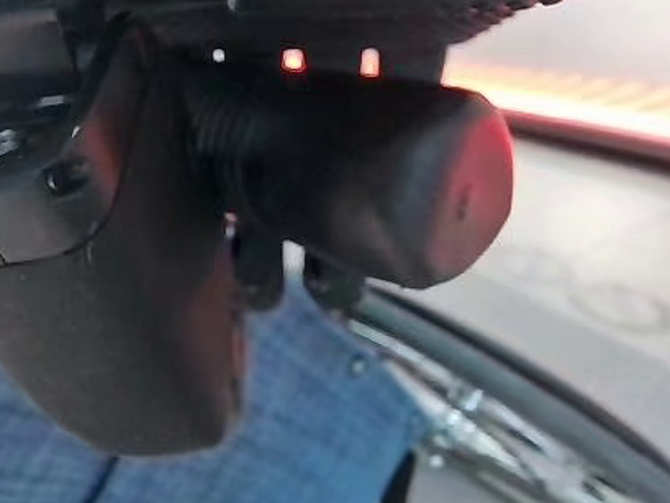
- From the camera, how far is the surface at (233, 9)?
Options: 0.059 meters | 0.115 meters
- 0.059 meters
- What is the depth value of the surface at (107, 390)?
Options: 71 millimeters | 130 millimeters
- 71 millimeters
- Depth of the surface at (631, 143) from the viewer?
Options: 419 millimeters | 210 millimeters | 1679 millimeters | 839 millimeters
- 839 millimeters
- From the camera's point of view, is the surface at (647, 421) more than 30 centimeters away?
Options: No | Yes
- Yes
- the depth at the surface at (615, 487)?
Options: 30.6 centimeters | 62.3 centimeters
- 30.6 centimeters
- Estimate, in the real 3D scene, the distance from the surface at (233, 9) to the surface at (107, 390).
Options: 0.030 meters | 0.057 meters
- 0.057 meters
